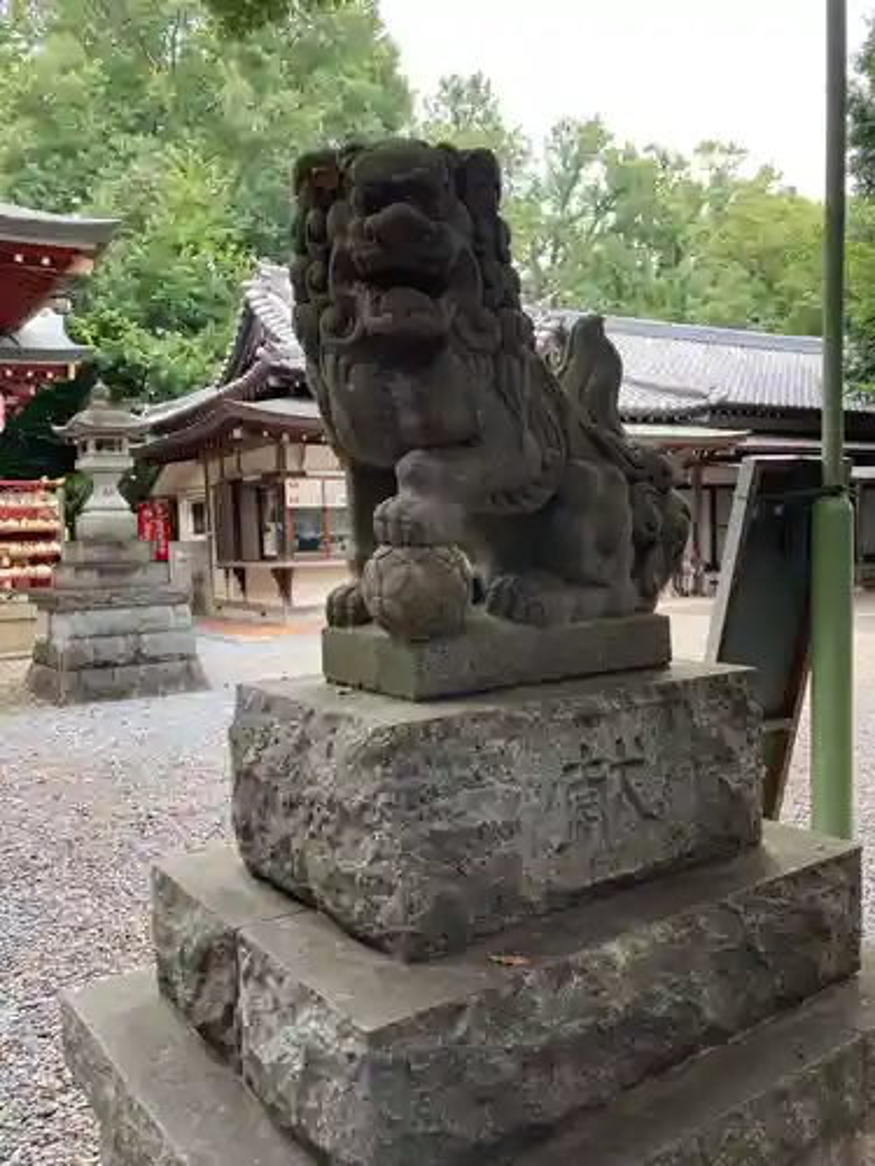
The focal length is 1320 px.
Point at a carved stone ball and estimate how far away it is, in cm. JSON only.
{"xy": [418, 591], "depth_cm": 246.2}
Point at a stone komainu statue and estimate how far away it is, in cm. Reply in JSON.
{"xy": [465, 406], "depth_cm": 255.4}
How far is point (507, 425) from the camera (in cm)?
258.2
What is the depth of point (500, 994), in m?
2.382
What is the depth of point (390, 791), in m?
2.409
